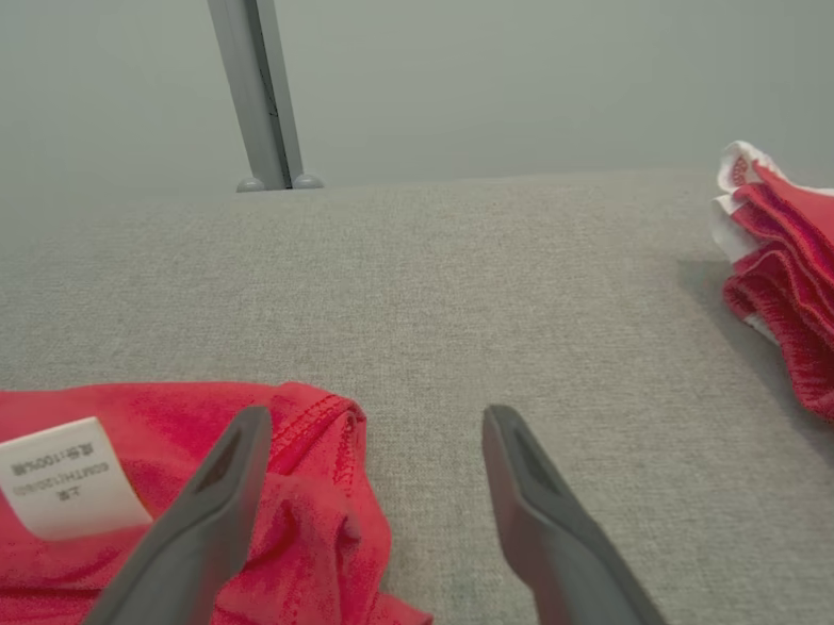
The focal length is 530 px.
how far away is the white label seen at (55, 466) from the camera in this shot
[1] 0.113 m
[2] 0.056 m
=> [1] 0.113 m
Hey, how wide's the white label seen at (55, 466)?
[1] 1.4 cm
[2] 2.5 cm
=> [2] 2.5 cm
